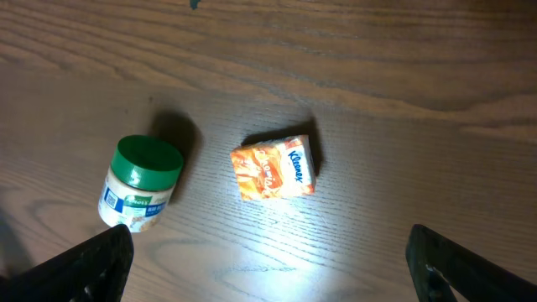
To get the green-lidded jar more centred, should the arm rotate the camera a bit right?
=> No
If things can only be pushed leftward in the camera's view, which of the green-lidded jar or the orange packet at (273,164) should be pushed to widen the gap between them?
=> The green-lidded jar
